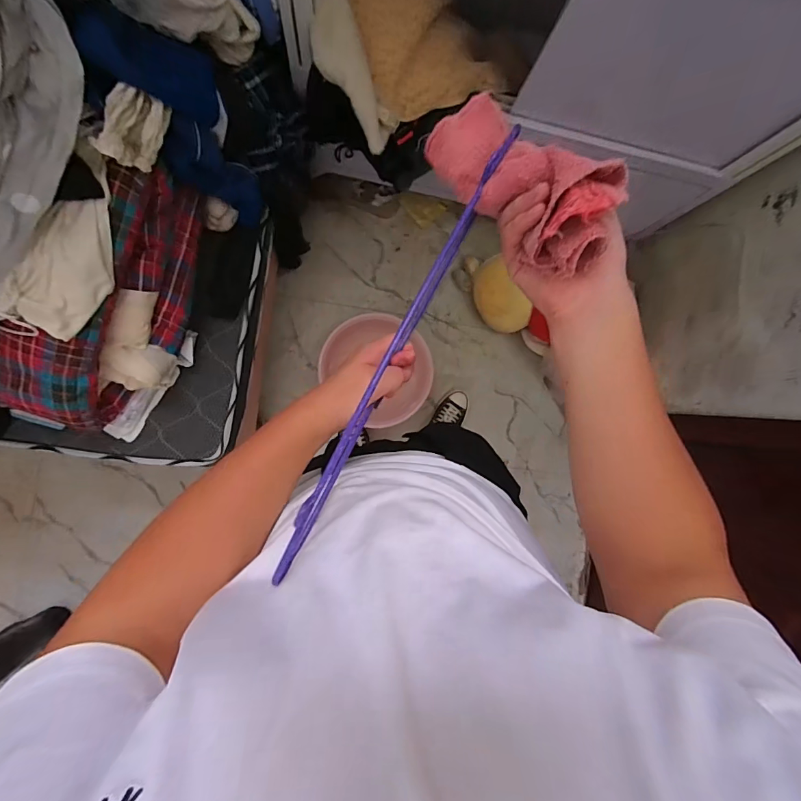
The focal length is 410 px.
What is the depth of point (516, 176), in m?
0.305
